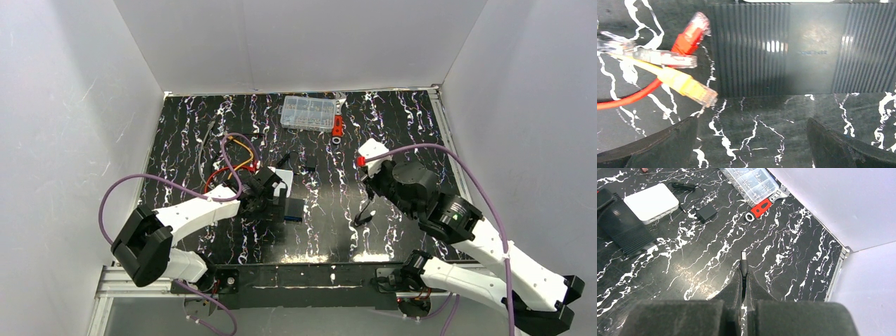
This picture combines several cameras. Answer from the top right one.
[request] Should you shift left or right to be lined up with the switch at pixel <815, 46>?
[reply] right
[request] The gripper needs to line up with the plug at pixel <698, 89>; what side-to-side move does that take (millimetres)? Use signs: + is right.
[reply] -34
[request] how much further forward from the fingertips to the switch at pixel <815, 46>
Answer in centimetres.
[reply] 5.0
